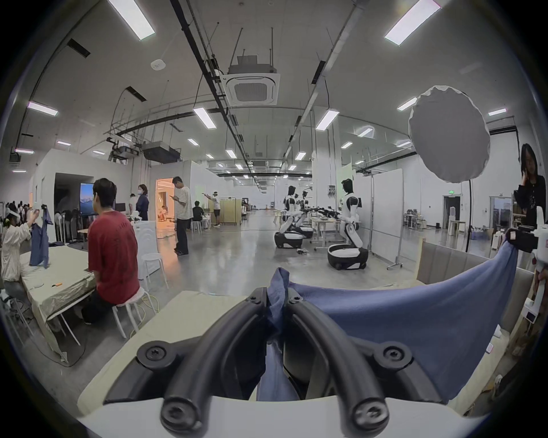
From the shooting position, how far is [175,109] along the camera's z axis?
4.375 metres

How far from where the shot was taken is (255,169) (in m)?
8.876

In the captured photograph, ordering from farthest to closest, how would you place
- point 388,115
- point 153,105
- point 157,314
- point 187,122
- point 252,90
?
1. point 187,122
2. point 388,115
3. point 153,105
4. point 252,90
5. point 157,314

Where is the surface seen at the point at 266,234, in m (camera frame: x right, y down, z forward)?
(-0.290, 0.546, 5.803)

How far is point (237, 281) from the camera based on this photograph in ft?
7.514

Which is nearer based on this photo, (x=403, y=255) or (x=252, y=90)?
(x=252, y=90)

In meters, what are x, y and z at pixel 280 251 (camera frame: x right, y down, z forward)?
(0.147, 0.769, 3.806)

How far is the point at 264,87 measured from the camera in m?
2.335

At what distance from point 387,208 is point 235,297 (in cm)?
311.4

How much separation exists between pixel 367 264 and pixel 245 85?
4058mm

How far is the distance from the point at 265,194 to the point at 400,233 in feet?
22.375

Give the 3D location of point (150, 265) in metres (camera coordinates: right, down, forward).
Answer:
(-1.998, 0.742, 2.052)

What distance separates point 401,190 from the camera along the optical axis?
224.7 cm

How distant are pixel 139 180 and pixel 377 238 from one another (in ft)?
28.864

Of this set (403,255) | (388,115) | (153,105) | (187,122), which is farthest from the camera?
(187,122)

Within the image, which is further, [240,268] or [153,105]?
[153,105]

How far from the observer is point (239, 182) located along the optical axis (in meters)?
8.164

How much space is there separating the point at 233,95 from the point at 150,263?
11.162ft

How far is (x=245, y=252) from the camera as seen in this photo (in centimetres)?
376.8

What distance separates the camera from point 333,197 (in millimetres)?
6091

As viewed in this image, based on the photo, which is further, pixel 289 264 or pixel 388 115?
pixel 388 115

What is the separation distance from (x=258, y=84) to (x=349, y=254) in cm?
340.5

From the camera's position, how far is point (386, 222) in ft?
9.036
